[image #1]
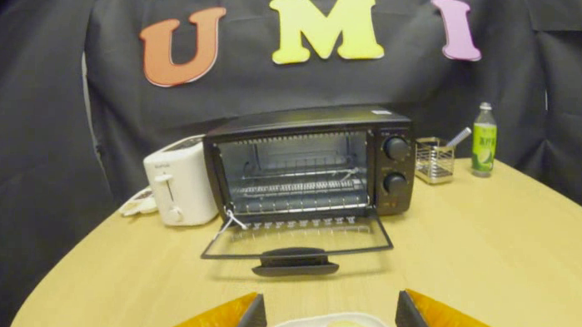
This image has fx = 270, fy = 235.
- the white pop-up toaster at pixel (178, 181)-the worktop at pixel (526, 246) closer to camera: worktop
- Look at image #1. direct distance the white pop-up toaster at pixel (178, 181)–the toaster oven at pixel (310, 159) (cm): 30
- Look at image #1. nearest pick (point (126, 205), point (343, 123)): point (343, 123)
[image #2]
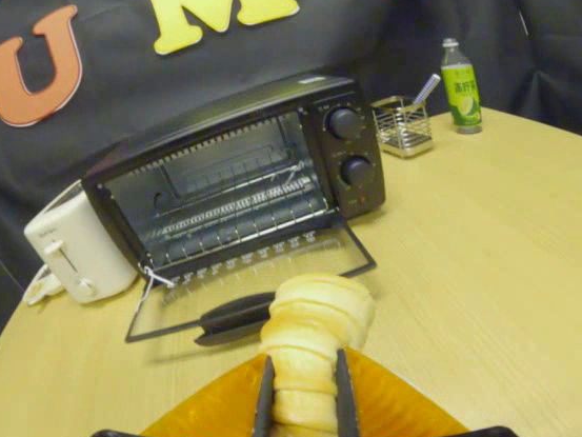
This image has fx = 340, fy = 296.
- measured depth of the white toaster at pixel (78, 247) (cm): 39
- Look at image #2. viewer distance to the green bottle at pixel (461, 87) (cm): 51
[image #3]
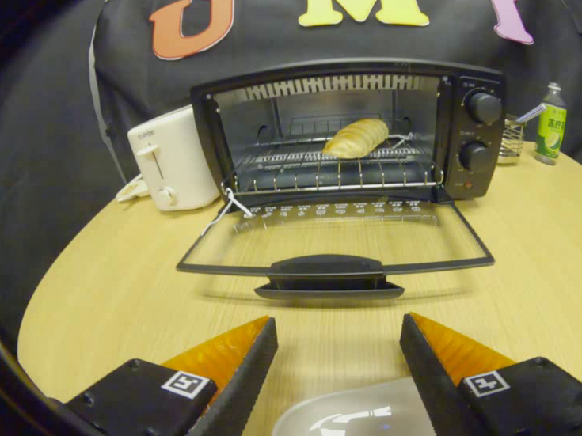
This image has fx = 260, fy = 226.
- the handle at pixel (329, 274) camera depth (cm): 15
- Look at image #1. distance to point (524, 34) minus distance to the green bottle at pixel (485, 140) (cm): 11
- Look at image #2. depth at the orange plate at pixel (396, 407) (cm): 9
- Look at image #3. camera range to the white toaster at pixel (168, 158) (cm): 31
